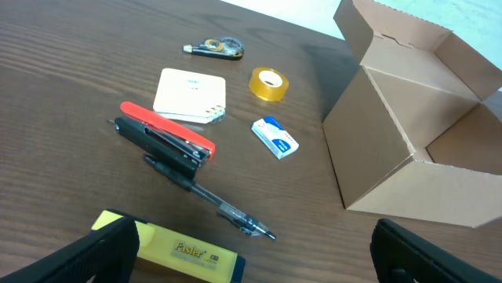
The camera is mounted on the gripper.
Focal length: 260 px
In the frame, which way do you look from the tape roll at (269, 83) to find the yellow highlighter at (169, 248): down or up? Down
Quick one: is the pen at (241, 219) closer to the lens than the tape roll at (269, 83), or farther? Closer
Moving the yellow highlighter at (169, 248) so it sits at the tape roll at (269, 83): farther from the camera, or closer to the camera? Farther
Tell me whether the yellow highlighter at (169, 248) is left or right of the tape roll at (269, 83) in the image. Left
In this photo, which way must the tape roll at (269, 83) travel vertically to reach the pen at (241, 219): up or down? Down
